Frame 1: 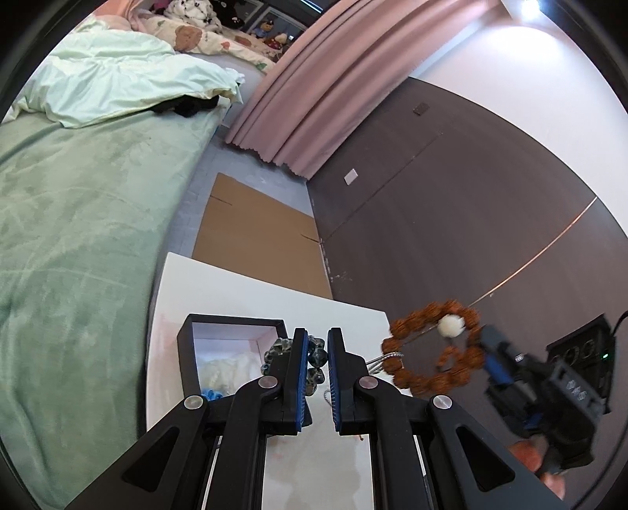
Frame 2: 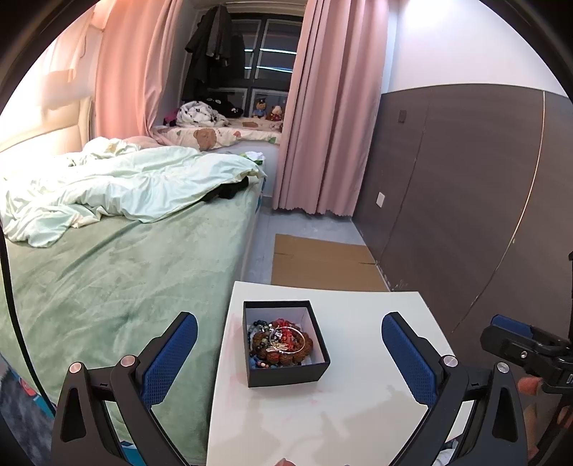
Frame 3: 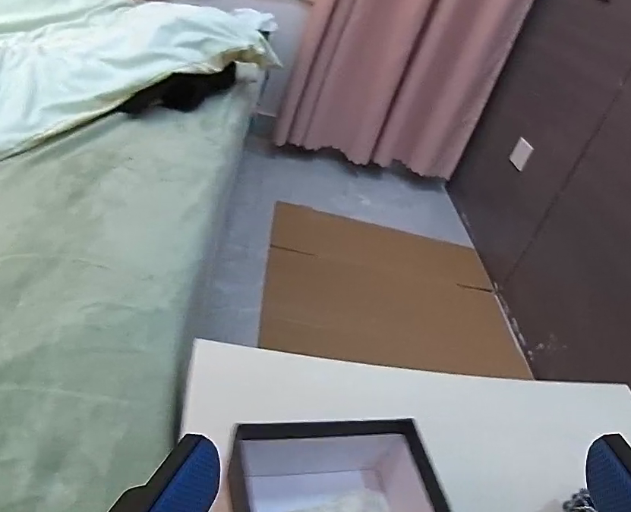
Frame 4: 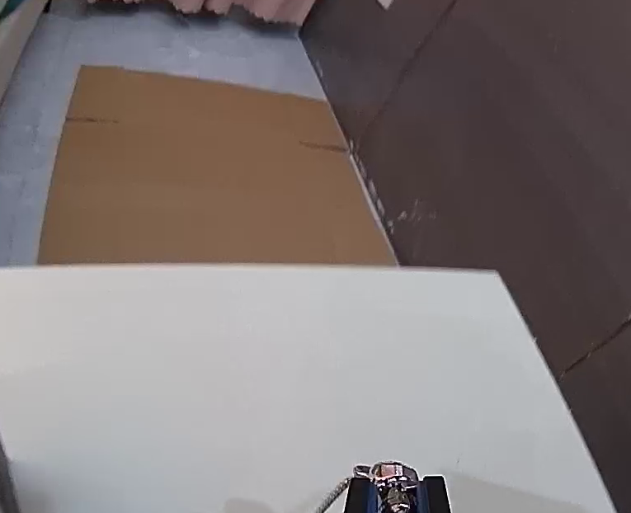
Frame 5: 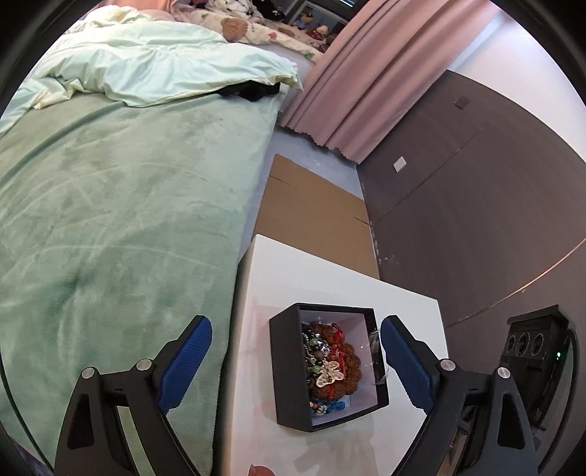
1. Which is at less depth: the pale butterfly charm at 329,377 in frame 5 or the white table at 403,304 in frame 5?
The pale butterfly charm.
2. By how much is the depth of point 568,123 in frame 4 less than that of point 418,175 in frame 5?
37.4 centimetres.
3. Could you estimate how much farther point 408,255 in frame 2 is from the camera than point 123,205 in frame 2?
Approx. 50.2 centimetres.
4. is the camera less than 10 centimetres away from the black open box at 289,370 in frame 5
No.
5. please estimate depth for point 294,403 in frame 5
Approx. 16.3 centimetres.
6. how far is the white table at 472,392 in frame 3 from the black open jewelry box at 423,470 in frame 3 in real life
Approx. 14.9 centimetres.
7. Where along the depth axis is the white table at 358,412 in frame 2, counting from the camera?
Approx. 23.8 centimetres.
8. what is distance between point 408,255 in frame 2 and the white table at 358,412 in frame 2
Approx. 99.9 centimetres.
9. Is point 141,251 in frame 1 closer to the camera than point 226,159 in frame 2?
Yes.
